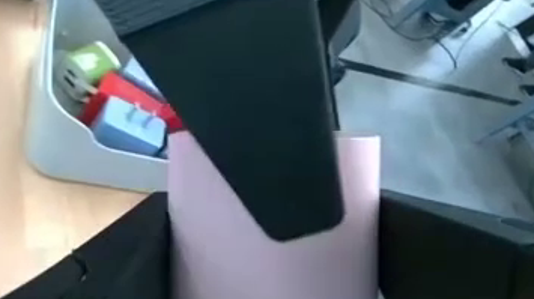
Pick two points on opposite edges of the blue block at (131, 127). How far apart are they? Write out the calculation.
Actual size ≈ 3.2 cm
Edges: (121, 149), (140, 110)
Apparent size = √((140 − 121)² + (149 − 110)²) = 43 px
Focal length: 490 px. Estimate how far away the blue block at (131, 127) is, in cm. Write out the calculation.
Depth = focal length × actual size ÷ apparent size = 490 × 3.2 ÷ 43 = 36.5 cm
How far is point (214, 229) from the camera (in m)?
0.09
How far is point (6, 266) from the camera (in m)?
0.30
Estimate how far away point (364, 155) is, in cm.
8.9
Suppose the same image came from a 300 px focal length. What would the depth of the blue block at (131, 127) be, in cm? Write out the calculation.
Depth = focal length × actual size ÷ apparent size = 300 × 3.2 ÷ 43 = 22.3 cm
